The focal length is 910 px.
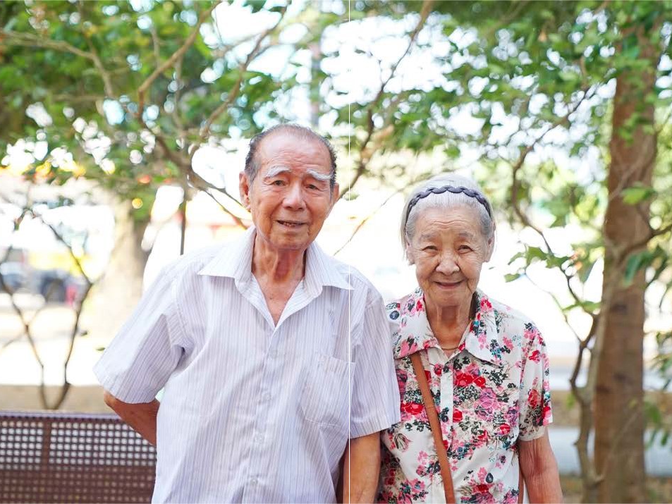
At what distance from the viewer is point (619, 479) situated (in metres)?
4.40

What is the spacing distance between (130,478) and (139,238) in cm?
255

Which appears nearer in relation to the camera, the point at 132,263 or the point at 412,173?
the point at 412,173

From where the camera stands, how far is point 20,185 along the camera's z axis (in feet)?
15.1

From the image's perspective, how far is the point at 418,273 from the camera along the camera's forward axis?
6.04 ft

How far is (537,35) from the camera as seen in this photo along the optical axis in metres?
3.47

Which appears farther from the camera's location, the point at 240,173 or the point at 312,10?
the point at 312,10

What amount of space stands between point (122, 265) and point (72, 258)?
1.79 metres

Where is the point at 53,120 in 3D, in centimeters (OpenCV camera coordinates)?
(-123, -57, 399)

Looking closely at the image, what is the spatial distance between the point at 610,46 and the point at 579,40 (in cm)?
12

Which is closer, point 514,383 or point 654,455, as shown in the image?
point 514,383

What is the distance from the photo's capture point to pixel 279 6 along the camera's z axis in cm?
288

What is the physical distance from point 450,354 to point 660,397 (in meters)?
3.64

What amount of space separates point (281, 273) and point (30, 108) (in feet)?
11.0

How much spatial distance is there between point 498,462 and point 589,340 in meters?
1.78

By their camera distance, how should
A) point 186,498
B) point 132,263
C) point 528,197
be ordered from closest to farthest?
point 186,498, point 528,197, point 132,263

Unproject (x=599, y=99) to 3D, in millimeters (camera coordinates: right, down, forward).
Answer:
(1197, -691, 4129)

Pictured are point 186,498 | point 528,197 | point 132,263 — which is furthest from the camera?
point 132,263

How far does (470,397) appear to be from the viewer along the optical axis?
6.06ft

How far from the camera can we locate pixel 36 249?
632cm

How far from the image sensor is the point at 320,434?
5.97ft

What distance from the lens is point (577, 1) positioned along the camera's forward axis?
3.76m

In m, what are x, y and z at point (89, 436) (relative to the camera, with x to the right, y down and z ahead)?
(-0.99, 0.74, 3.69)
